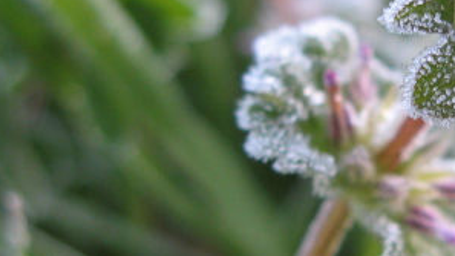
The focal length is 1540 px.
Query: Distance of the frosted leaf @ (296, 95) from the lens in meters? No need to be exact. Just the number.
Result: 0.10
